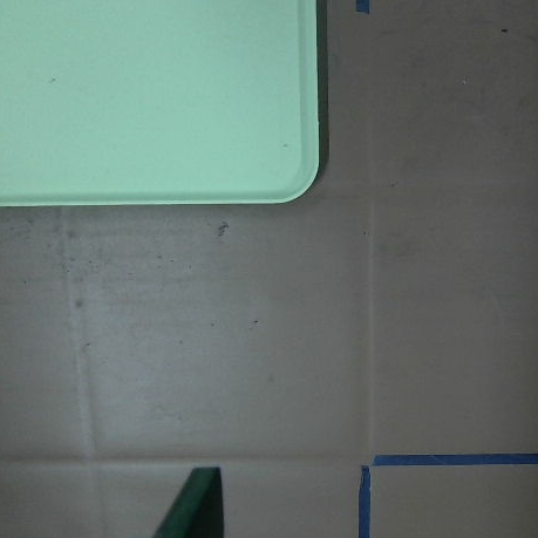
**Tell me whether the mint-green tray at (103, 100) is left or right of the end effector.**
left

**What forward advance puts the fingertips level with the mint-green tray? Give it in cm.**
28.0

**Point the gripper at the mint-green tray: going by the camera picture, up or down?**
up

